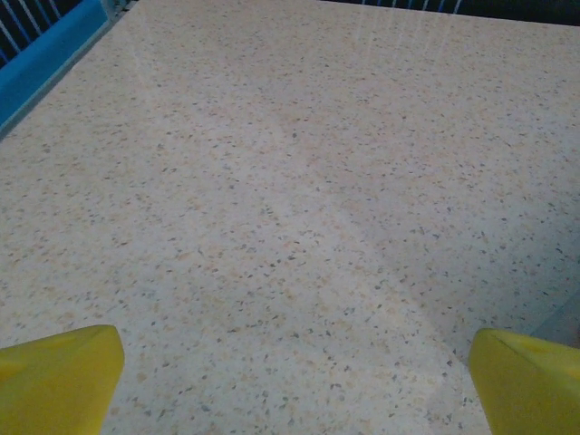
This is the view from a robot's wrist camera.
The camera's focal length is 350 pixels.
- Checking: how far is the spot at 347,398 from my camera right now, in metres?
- Roughly 0.170 metres from the viewpoint.
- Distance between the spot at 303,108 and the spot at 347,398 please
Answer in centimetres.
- My estimate is 22.3 centimetres.
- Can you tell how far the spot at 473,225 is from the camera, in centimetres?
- 23.1 centimetres from the camera.
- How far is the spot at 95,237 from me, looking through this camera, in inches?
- Roughly 8.7 inches.
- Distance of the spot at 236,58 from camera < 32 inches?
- Yes
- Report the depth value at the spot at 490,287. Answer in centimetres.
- Its depth is about 20.5 centimetres.
